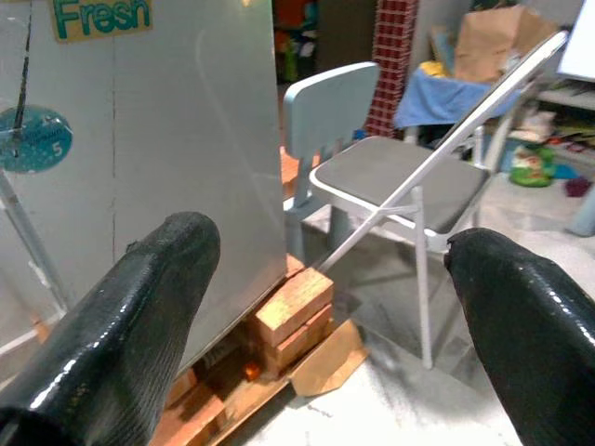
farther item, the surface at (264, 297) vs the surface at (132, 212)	The surface at (264, 297)
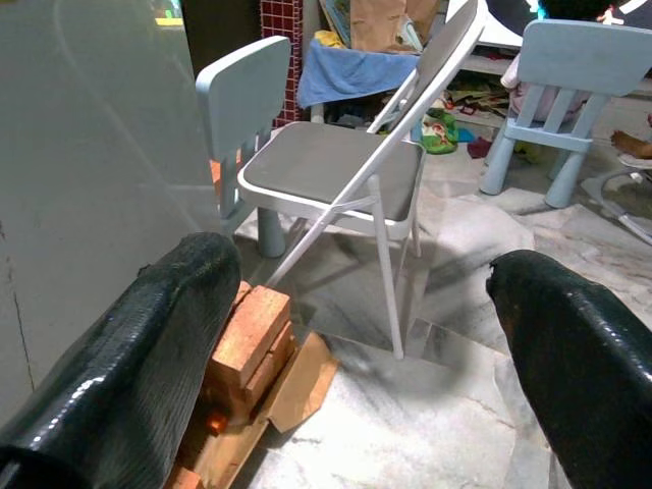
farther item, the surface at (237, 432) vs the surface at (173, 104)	The surface at (237, 432)
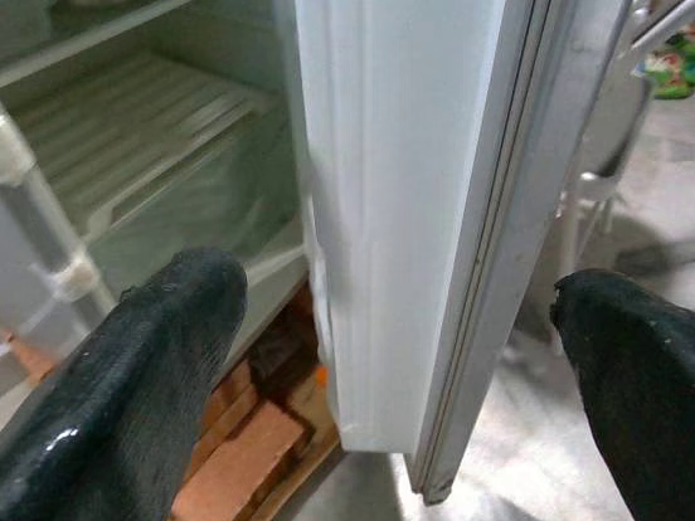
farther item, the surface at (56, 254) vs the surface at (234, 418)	The surface at (234, 418)
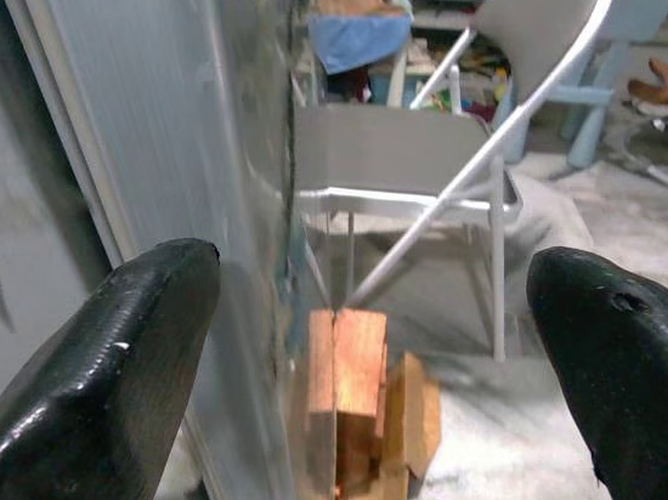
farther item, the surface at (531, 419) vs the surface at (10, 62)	The surface at (531, 419)
